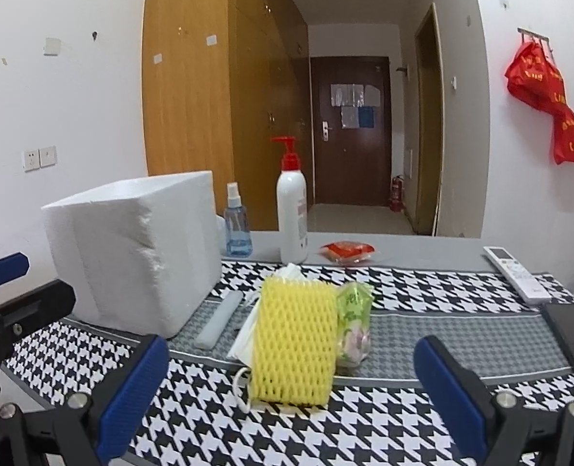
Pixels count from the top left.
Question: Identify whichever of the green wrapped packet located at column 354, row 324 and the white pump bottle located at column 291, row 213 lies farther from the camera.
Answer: The white pump bottle.

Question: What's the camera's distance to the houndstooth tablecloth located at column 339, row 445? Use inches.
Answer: Around 6.7in.

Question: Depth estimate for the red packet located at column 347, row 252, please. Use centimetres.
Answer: Around 45.5cm.

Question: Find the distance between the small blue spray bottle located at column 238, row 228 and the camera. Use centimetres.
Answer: Around 50.6cm.

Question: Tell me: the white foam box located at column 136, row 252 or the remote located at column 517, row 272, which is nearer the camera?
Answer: The white foam box.

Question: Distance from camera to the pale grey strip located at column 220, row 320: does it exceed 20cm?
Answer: Yes.

